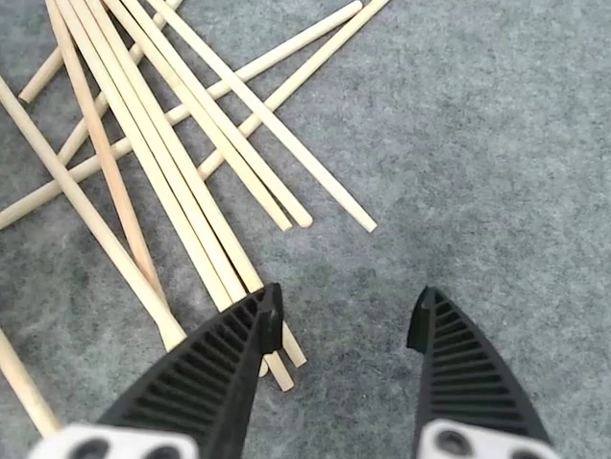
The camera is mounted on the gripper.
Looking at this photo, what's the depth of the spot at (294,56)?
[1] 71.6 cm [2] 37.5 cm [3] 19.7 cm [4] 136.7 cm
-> [3] 19.7 cm
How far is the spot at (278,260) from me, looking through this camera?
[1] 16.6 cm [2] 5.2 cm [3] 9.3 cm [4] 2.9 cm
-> [1] 16.6 cm
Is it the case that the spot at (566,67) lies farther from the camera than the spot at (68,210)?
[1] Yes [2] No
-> [1] Yes
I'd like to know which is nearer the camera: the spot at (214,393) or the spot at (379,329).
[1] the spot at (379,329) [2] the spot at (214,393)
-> [2] the spot at (214,393)
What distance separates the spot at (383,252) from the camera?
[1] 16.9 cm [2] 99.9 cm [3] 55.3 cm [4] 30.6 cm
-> [1] 16.9 cm
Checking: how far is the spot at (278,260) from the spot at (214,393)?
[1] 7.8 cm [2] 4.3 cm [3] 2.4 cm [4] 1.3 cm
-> [1] 7.8 cm
